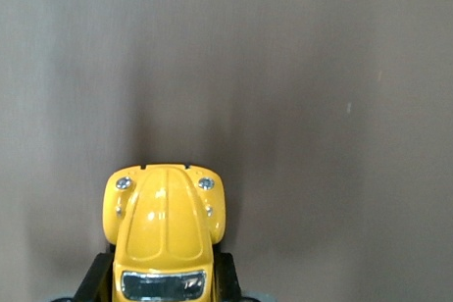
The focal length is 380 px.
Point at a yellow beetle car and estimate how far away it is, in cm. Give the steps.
Location: (163, 209)
Edge pixels: (114, 262), (213, 262)
Apparent size = 213 - 114 = 99 px
Real size ≈ 3.5 cm
Depth = focal length · real size / apparent size = 380 · 3.5 / 99 = 13.4 cm
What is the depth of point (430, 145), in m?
0.165
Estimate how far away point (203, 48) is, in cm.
15.1
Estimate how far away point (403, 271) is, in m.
0.172
